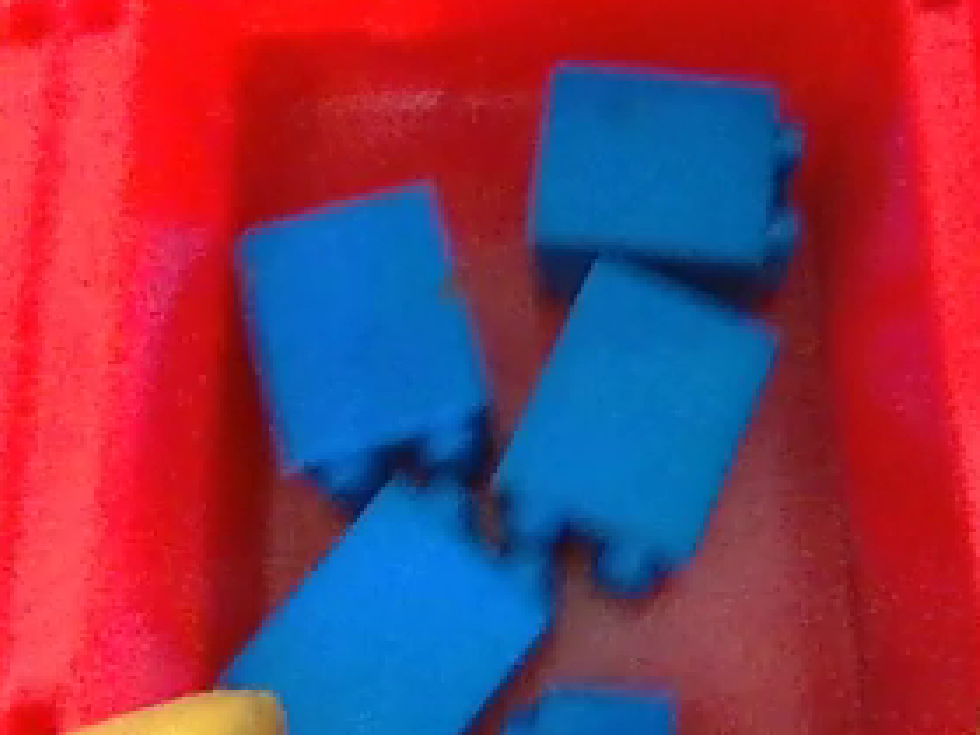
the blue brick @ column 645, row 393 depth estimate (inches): 8
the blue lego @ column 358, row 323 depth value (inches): 8
